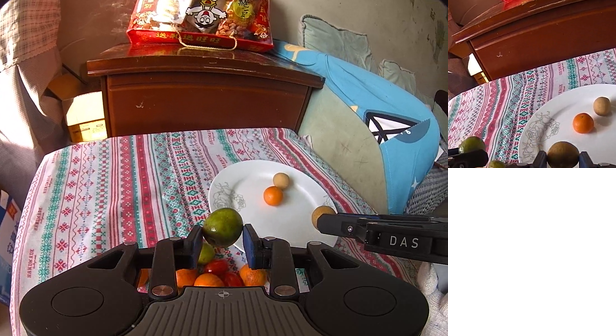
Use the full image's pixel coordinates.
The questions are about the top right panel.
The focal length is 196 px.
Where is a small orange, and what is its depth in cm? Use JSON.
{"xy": [583, 123], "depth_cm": 26.5}
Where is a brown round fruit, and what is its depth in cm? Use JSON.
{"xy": [563, 156], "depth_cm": 13.8}
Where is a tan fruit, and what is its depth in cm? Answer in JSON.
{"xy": [601, 106], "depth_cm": 27.8}
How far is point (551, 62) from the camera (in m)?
0.443
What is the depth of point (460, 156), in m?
0.168
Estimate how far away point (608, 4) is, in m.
0.340
